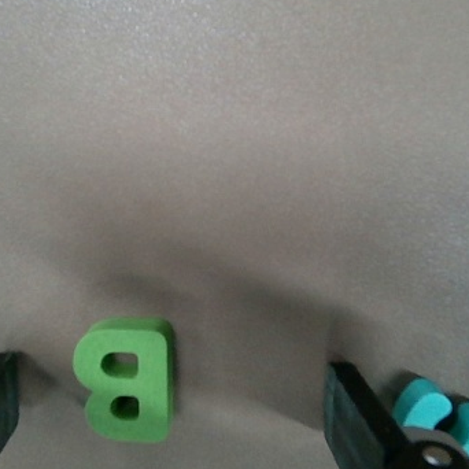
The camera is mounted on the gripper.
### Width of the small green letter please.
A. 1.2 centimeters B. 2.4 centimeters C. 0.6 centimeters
B. 2.4 centimeters

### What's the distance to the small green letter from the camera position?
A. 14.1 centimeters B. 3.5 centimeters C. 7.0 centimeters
A. 14.1 centimeters

